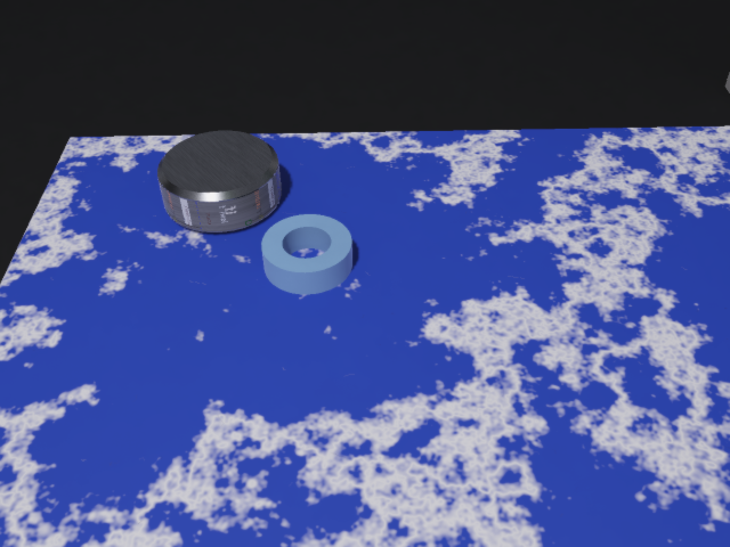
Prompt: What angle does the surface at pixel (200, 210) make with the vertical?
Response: 0 deg

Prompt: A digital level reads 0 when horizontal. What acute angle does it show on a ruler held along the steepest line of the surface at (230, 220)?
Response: 90 deg

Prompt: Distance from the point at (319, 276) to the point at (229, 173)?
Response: 11 cm

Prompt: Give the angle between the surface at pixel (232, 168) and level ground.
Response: 0 deg

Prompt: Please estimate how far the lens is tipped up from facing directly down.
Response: 48 deg

